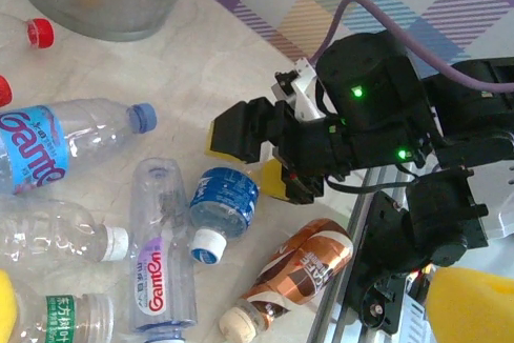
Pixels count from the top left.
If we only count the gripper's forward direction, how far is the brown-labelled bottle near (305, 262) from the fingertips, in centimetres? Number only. 23.9
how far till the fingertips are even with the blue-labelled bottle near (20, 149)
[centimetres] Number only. 22.0
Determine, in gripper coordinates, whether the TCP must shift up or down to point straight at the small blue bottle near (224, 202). down
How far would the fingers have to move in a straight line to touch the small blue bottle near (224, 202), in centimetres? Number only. 29.6
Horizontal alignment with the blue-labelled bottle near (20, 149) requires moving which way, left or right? left
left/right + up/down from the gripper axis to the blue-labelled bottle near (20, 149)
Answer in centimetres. 15.6 left, 8.1 down
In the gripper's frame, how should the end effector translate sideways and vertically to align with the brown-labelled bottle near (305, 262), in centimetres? 8.6 right, 21.6 down
